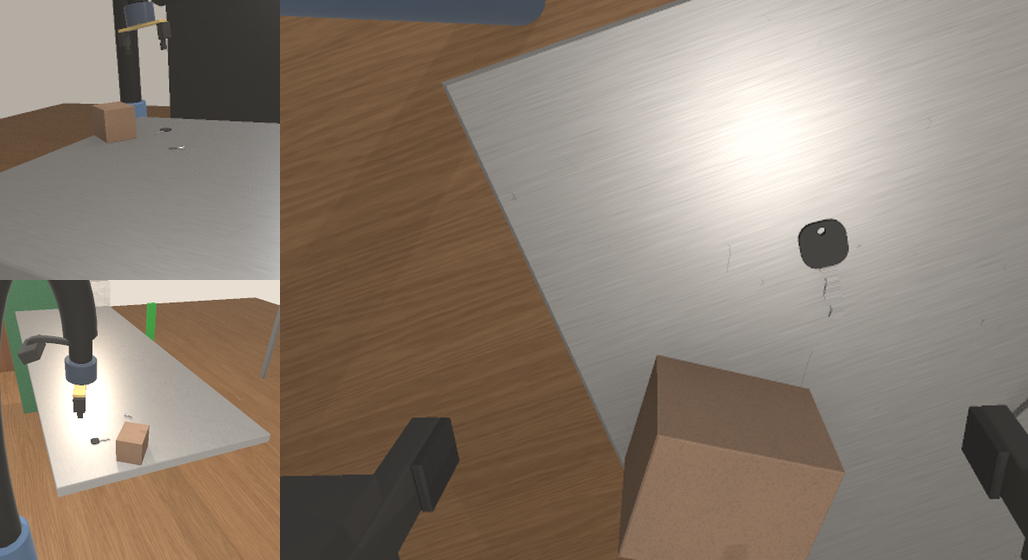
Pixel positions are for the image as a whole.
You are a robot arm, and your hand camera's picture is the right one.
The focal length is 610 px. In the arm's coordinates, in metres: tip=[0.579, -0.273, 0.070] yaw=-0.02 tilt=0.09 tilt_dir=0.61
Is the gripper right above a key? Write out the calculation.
Key: at (826, 258)
Spot straight below the gripper: (680, 214)
Offset right in the picture ≈ 0.068 m
Offset up in the picture ≈ -0.024 m
Picture right, in the arm's axes = (cos(yaw), sin(yaw)) = (cos(-0.02), sin(-0.02)) = (1.000, -0.020)
Picture up, in the arm's axes = (-sin(yaw), cos(yaw)) = (0.020, 1.000)
Move = offset right * picture right + offset up * picture up = 0.068 * (1.000, -0.020) + (-0.024) * (0.020, 1.000) = (0.068, -0.025) m
Target = tip + move = (0.579, -0.273) + (0.068, -0.025) = (0.647, -0.298) m
Length of the move = sqrt(0.068^2 + (-0.025)^2) = 0.072 m
Lined up (within 0.02 m)? 0.072 >= 0.02, so no
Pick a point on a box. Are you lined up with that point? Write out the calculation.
Box: at (725, 472)
Spot straight below the gripper: (680, 214)
Offset right in the picture ≈ 0.013 m
Offset up in the picture ≈ -0.093 m
Picture right, in the arm's axes = (cos(yaw), sin(yaw)) = (cos(-0.02), sin(-0.02)) = (1.000, -0.020)
Picture up, in the arm's axes = (-sin(yaw), cos(yaw)) = (0.020, 1.000)
Move = offset right * picture right + offset up * picture up = 0.013 * (1.000, -0.020) + (-0.093) * (0.020, 1.000) = (0.011, -0.093) m
Target = tip + move = (0.579, -0.273) + (0.011, -0.093) = (0.590, -0.366) m
Length of the move = sqrt(0.011^2 + (-0.093)^2) = 0.094 m
Lined up (within 0.02 m)? 0.094 >= 0.02, so no
